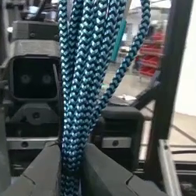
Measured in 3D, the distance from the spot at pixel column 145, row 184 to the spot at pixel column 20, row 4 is 42.0 centimeters.
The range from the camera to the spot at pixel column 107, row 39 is 9.6 centimeters.
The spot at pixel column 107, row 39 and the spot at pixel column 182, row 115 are 439.0 centimeters apart.
